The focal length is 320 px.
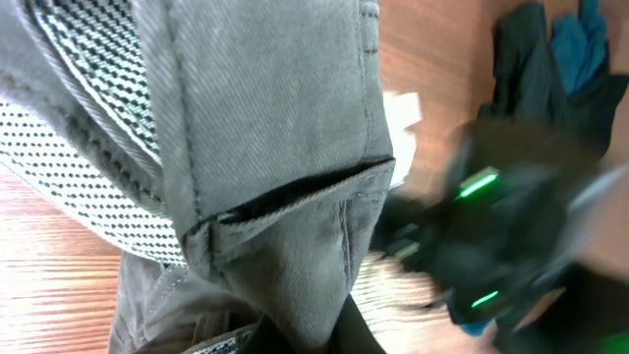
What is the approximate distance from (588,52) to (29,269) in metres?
0.87

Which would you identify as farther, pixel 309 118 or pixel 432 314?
pixel 432 314

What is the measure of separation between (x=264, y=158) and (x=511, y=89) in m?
0.56

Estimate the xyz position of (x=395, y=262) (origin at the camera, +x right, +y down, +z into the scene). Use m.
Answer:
(0.060, 0.063, 0.237)

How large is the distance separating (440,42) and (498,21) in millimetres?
139

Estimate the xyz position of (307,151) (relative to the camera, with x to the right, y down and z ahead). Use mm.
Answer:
(-2, -6, 75)

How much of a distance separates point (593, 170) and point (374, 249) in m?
0.14

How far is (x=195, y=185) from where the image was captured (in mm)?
67

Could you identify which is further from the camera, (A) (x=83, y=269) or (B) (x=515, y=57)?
(B) (x=515, y=57)

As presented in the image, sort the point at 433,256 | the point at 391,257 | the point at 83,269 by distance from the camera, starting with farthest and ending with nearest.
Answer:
the point at 83,269 → the point at 391,257 → the point at 433,256

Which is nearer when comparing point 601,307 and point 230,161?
point 230,161

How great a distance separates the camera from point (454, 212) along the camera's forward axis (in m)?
0.19

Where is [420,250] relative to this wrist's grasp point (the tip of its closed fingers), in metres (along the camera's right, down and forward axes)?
(0.073, 0.016, 0.125)

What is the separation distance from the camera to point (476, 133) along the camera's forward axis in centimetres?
17.9

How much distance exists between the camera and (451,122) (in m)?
0.49

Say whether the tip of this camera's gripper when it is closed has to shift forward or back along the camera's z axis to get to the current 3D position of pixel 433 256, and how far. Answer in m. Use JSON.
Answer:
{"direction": "forward", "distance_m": 0.118}

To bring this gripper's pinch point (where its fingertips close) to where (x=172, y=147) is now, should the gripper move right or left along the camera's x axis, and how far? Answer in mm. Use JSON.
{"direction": "left", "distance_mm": 28}

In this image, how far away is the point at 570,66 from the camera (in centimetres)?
56.9

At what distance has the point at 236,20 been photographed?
0.205ft

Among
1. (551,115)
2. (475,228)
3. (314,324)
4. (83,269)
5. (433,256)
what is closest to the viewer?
(314,324)

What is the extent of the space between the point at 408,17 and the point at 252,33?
0.42 metres

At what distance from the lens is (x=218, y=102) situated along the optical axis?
65mm

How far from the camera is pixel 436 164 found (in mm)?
489

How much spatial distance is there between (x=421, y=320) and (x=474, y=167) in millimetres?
454

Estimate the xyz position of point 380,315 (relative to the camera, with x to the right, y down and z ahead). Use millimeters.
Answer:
(100, 209, 484)

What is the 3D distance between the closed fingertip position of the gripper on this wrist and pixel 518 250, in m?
0.14

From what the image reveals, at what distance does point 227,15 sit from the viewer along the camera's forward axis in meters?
0.06
